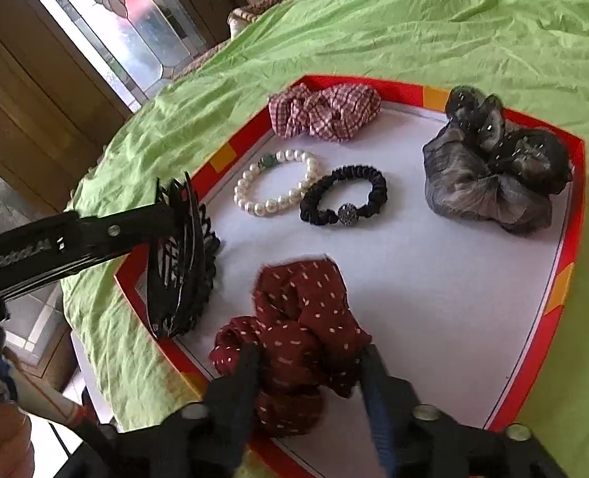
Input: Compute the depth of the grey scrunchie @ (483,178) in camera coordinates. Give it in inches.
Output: 5.8 inches
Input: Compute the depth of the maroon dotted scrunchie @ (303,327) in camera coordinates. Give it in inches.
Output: 4.3 inches
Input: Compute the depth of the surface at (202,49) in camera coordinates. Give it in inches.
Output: 36.8 inches
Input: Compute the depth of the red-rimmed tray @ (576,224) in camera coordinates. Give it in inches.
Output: 4.7 inches
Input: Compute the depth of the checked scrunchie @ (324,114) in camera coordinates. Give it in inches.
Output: 9.3 inches
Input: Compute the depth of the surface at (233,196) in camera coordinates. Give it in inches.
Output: 10.1 inches
